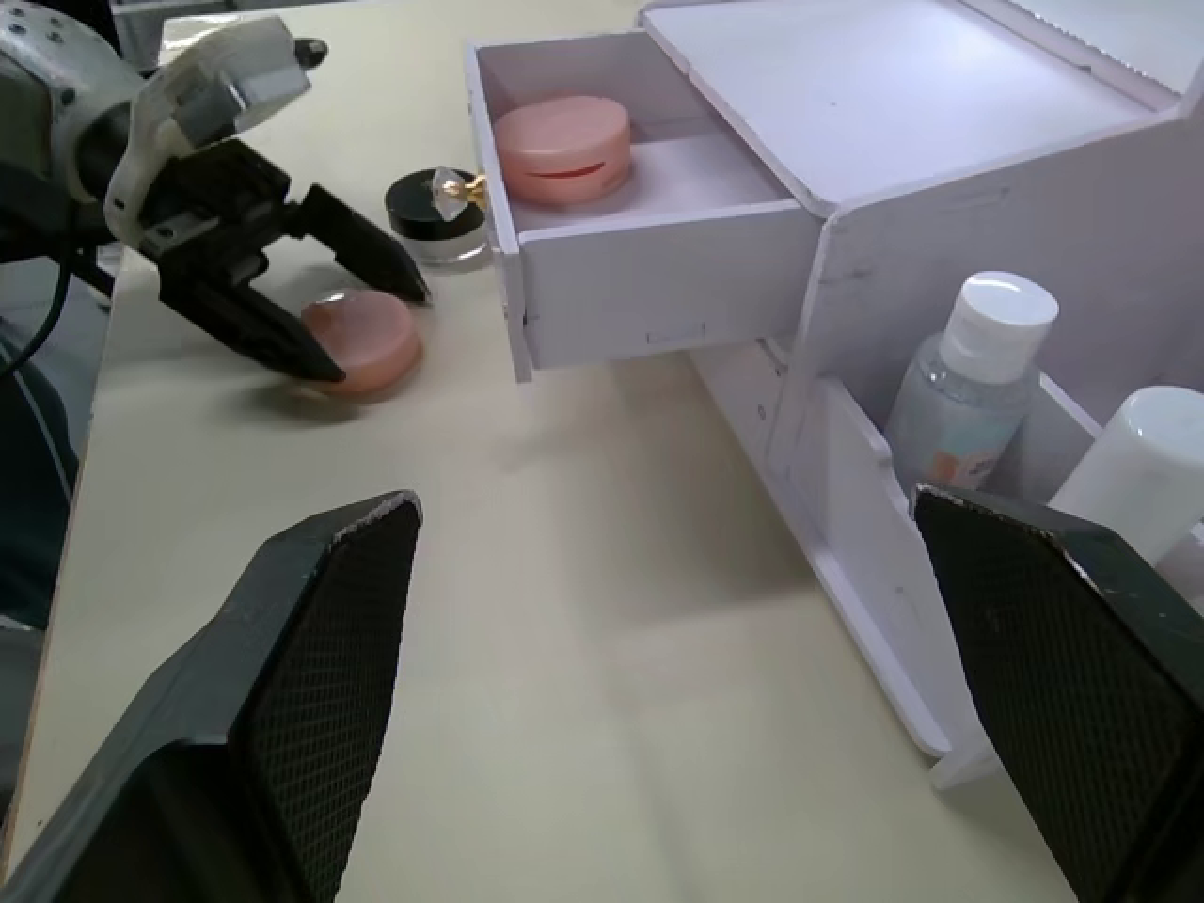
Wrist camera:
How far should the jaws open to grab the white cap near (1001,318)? 0.021 meters
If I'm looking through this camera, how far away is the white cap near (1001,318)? 0.176 meters
